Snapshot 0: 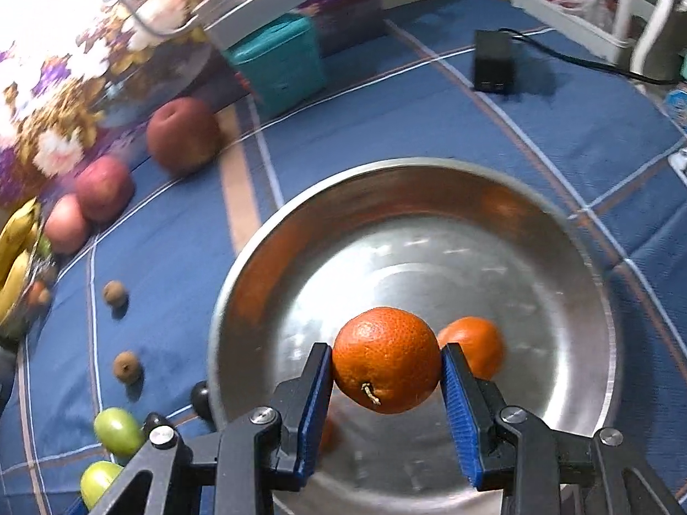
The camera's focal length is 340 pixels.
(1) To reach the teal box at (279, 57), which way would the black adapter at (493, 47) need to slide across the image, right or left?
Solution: Left
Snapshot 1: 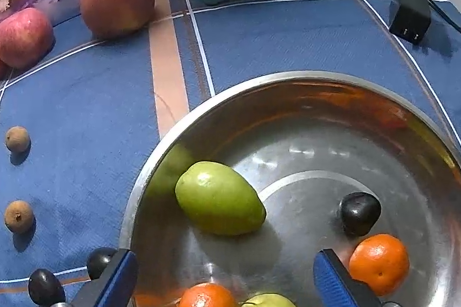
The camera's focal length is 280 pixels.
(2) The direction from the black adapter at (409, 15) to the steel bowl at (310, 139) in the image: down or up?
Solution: Down
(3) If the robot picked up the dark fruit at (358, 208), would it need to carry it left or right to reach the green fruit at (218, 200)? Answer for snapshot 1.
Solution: Left
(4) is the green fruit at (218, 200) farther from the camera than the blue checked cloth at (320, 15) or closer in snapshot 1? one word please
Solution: Closer
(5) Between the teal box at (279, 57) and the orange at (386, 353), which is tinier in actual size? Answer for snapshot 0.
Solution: The orange
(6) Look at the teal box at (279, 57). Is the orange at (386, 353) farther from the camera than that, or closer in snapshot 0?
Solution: Closer
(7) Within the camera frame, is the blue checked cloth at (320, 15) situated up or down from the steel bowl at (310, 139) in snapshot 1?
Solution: Up
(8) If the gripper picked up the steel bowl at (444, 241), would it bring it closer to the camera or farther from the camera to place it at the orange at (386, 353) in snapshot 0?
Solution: Closer
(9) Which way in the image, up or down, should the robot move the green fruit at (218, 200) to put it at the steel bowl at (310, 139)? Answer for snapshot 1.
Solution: Up
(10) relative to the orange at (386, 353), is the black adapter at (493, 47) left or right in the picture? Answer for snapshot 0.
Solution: Right
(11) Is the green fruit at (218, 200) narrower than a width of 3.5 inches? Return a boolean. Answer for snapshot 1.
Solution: True
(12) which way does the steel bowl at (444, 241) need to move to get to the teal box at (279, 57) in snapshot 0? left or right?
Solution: Left
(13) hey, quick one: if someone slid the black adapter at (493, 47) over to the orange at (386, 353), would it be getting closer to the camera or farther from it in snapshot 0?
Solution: Closer
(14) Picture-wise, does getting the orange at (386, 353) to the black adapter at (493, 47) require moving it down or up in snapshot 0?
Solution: Up
